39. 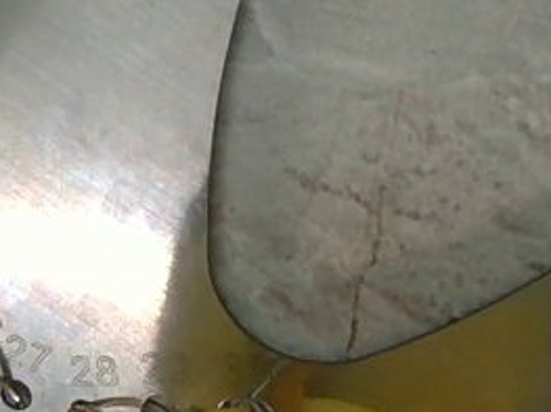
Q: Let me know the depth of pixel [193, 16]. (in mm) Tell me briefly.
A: Somewhere near 88 mm.
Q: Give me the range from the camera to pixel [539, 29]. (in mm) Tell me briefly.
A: About 81 mm from the camera.
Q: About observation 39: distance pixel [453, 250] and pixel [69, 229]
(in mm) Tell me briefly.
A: Around 45 mm.
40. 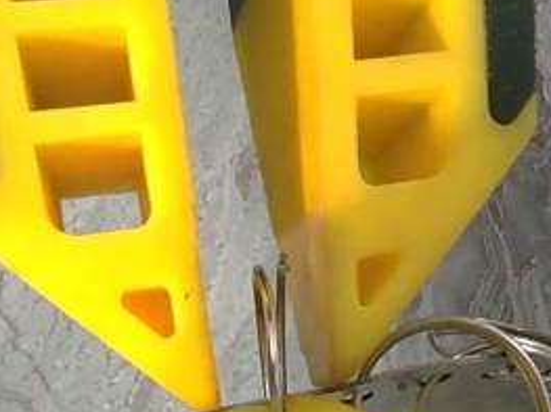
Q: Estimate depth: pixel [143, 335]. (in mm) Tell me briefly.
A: Looks like 86 mm.
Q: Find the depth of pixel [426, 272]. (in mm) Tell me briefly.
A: Its depth is about 93 mm.
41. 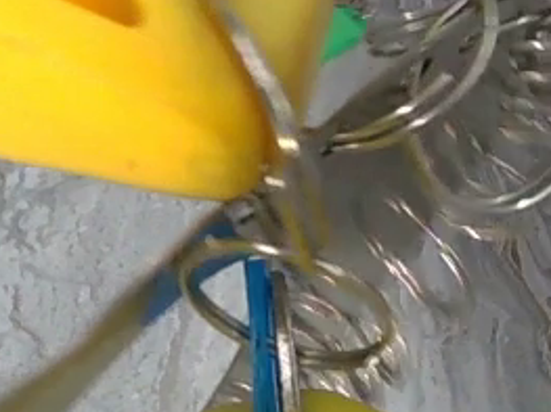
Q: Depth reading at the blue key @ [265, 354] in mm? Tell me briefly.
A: The blue key @ [265, 354] sits about 83 mm away.
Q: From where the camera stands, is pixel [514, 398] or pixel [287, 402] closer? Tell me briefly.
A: It's pixel [287, 402].
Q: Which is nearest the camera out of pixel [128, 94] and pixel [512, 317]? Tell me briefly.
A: Pixel [128, 94] is nearer.
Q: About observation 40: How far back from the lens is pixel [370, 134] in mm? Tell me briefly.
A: I'd say 96 mm.
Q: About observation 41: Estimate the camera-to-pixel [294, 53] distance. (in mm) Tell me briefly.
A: It's roughly 56 mm from the lens.
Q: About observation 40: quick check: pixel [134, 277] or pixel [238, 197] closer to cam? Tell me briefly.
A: Looks like pixel [134, 277].
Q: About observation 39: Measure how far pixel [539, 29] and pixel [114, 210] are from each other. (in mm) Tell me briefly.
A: roughly 52 mm
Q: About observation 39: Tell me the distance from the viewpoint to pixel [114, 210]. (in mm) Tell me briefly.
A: Looks like 97 mm.
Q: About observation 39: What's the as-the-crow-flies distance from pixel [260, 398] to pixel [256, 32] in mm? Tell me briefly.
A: About 44 mm apart.
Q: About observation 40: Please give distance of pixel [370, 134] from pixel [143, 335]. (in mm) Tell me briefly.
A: Close to 35 mm.
